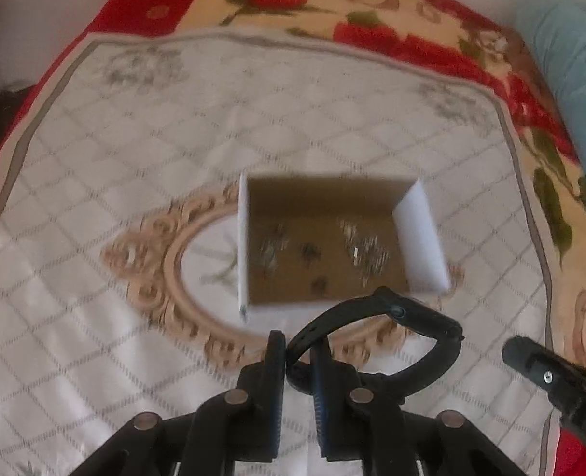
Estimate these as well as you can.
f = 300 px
How much distance separates the camera from the gold oval motif located at <158, 271>, in m? Answer in JSON.
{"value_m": 0.275}

Locate a red floral blanket with one point. Answer in JSON.
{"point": [370, 29]}

